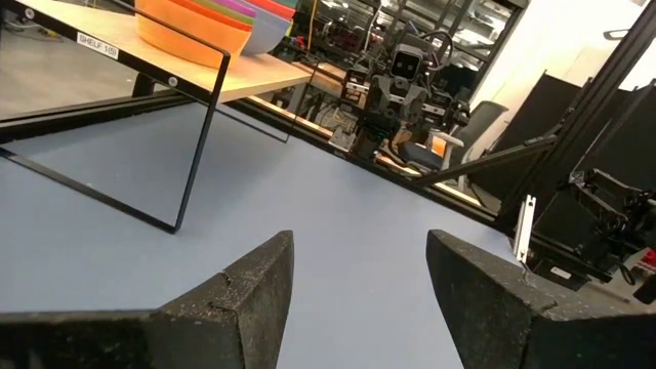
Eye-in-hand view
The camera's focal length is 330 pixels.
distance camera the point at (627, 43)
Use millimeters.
The point at (627, 43) sits about 625 millimeters away.

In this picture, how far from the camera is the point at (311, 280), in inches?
Roughly 13.8 inches from the viewpoint.

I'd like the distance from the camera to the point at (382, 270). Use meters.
Around 0.423 meters.

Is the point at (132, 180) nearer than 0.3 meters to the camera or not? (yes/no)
No.

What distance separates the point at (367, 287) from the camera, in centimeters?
Its depth is about 38.0 centimeters.

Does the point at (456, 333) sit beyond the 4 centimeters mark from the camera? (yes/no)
Yes.

